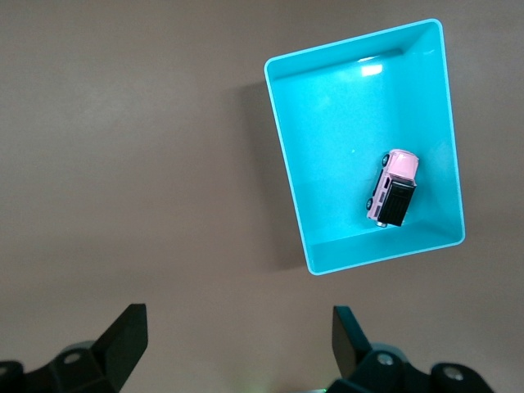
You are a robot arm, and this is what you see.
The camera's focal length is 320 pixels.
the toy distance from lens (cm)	51.4
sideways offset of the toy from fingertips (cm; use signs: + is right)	+21.7
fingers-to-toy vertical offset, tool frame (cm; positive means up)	+0.8
